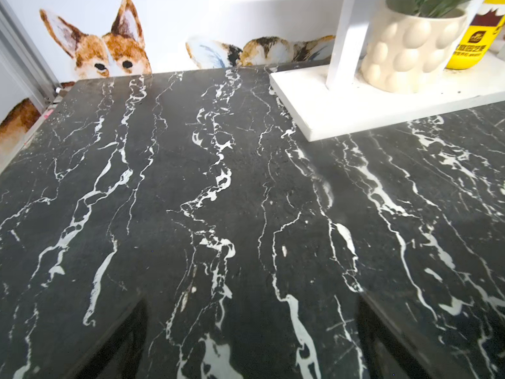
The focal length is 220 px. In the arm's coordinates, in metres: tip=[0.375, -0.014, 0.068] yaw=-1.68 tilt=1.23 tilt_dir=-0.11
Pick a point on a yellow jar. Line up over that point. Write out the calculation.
Yellow jar: pixel (477, 30)
Where the gripper would land: (255, 334)
Gap right in the image ≈ 0.311 m
Gap up in the image ≈ 0.314 m
Image right, in the arm's axes = (cos(yaw), sin(yaw)) = (cos(-1.68), sin(-1.68)) = (-0.109, -0.994)
Image up, in the arm's axes = (-sin(yaw), cos(yaw)) = (0.994, -0.109)
Move = gap right × image right + gap up × image up = 0.311 × (-0.109, -0.994) + 0.314 × (0.994, -0.109) = (0.278, -0.343) m
New position = tip + move = (0.375, -0.014) + (0.278, -0.343) = (0.653, -0.357) m
Distance to move = √(0.278² + (-0.343)²) = 0.442 m
Lined up already (within 0.02 m)? 0.442 ≥ 0.02, so no
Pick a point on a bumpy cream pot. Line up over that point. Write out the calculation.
Bumpy cream pot: pixel (410, 54)
Where the gripper would land: (255, 334)
Gap right in the image ≈ 0.192 m
Gap up in the image ≈ 0.253 m
Image right, in the arm's axes = (cos(yaw), sin(yaw)) = (cos(-1.68), sin(-1.68)) = (-0.109, -0.994)
Image up, in the arm's axes = (-sin(yaw), cos(yaw)) = (0.994, -0.109)
Move = gap right × image right + gap up × image up = 0.192 × (-0.109, -0.994) + 0.253 × (0.994, -0.109) = (0.231, -0.218) m
New position = tip + move = (0.375, -0.014) + (0.231, -0.218) = (0.606, -0.232) m
Distance to move = √(0.231² + (-0.218)²) = 0.318 m
Lined up already (within 0.02 m)? 0.318 ≥ 0.02, so no
